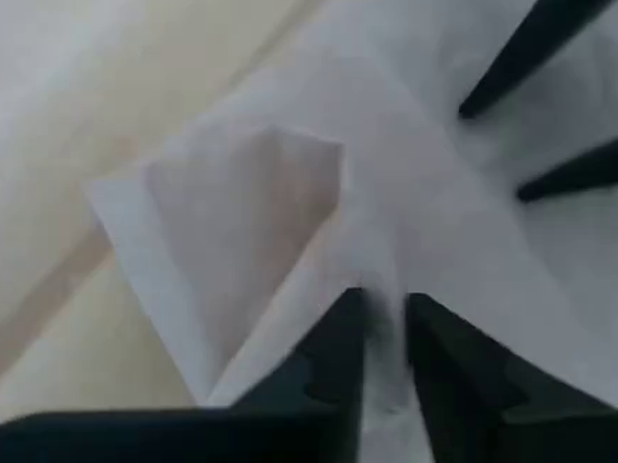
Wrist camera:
real distance point (521, 213) to point (368, 92) = 6.5 cm
point (100, 147) distance from lens = 13.4 cm
estimated depth of point (107, 182) = 13.2 cm
distance from camera to point (375, 182) = 14.1 cm
point (415, 193) distance from lens = 14.2 cm
point (521, 213) depth = 14.7 cm
depth reading for point (280, 123) = 13.8 cm
